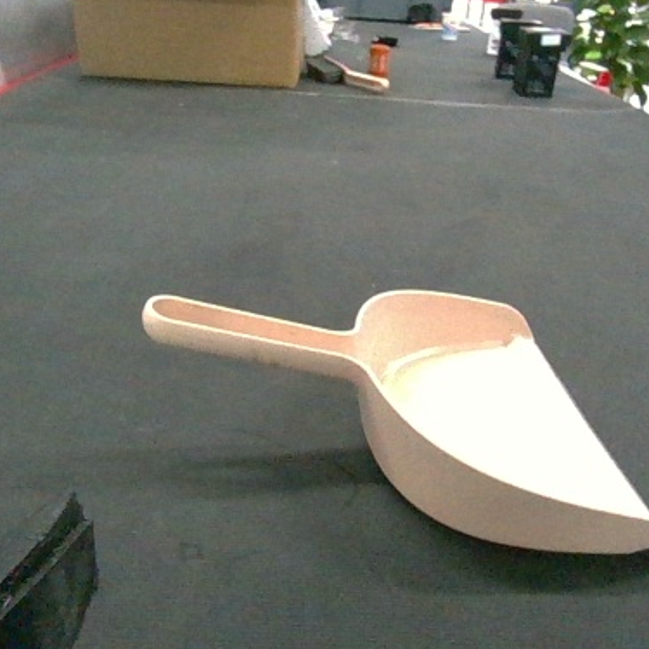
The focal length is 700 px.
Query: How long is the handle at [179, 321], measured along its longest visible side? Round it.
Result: 12 cm
